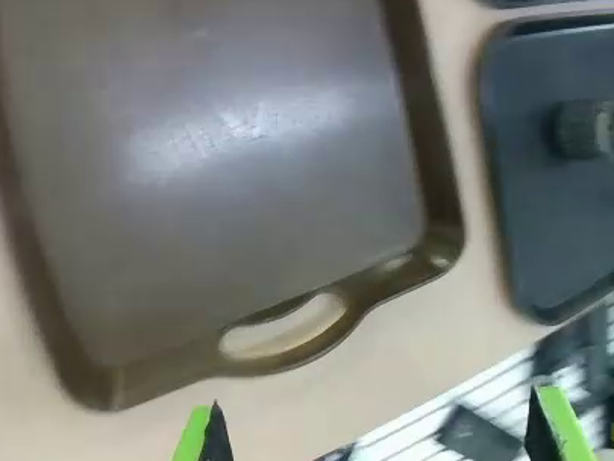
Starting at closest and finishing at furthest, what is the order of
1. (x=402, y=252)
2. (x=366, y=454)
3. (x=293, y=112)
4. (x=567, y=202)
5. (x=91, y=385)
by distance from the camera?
(x=91, y=385), (x=293, y=112), (x=402, y=252), (x=567, y=202), (x=366, y=454)

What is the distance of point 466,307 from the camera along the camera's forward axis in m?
0.422

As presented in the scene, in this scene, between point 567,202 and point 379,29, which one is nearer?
point 379,29

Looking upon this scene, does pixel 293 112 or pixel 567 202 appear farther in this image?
pixel 567 202

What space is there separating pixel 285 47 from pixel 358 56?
0.170 feet

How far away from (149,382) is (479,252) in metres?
0.265

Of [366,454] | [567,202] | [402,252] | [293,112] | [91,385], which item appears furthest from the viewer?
[366,454]

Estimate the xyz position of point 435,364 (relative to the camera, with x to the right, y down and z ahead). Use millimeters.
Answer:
(101, 107, 419)

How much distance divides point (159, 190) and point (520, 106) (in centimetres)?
28.6

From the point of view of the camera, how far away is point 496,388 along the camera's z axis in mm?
647

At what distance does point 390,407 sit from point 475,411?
0.913 ft

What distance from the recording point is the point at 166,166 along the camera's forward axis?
32.4 cm

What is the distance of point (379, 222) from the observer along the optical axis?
0.381m

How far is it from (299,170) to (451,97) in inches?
5.19

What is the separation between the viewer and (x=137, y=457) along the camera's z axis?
13.35 inches

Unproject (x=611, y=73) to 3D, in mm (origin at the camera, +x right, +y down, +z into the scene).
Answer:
(285, -151, 450)

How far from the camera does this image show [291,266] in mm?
361

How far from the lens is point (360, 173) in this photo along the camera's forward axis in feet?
1.215

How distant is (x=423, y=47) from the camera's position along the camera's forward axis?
355 millimetres

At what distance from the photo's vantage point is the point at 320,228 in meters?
0.365

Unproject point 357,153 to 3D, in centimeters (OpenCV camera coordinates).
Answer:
(3.3, -5.2, 36.8)

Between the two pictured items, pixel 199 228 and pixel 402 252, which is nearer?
pixel 199 228

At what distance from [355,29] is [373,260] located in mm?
160
